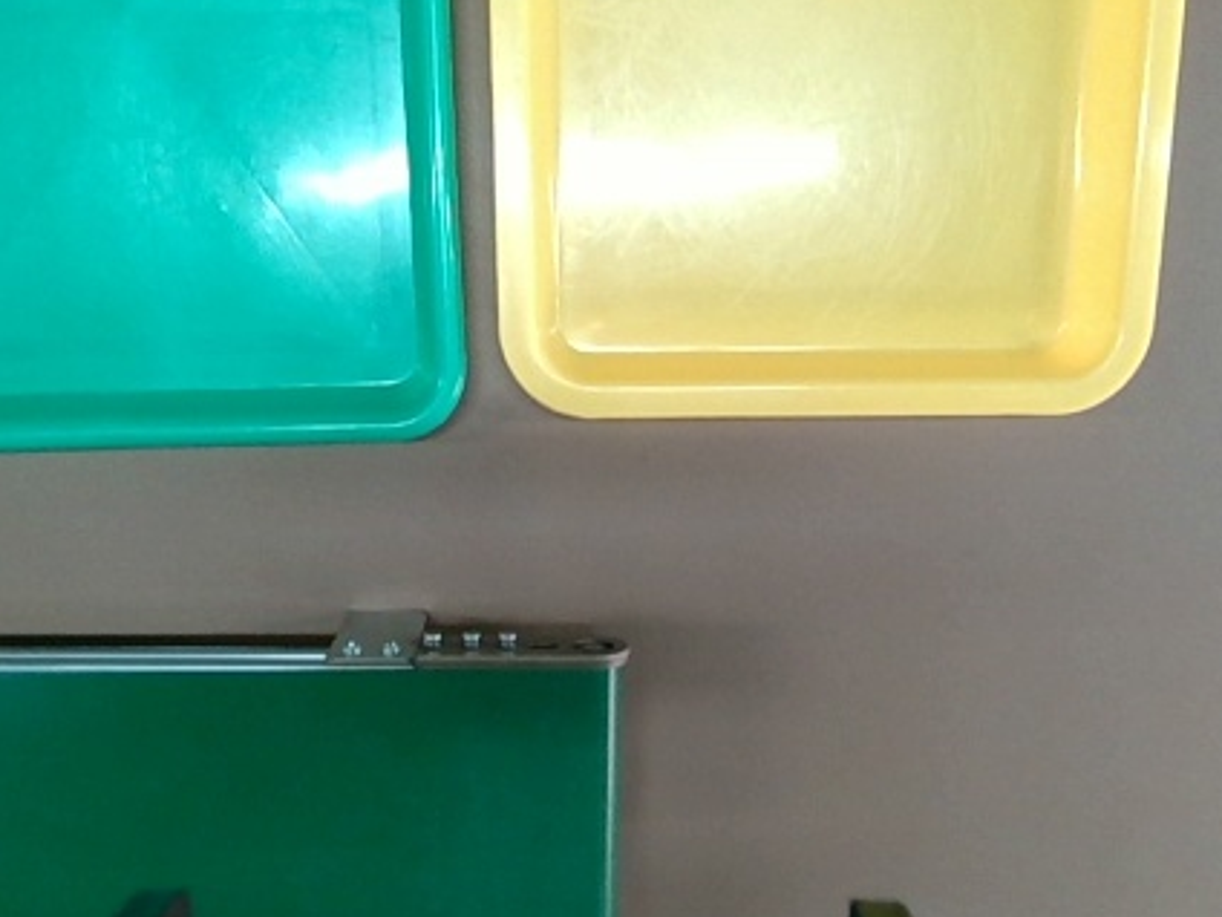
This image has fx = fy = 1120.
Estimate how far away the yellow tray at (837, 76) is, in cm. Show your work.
Real size ~ 26.5 cm
Edge pixels: (497, 121), (1171, 121)
Size in the image = 1171 - 497 = 674 px
Depth = focal length * real size / size in the image = 1120 * 26.5 / 674 = 44.0 cm
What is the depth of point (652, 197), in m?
0.460
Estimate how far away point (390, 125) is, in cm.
44.8
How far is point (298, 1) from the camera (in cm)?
43.7
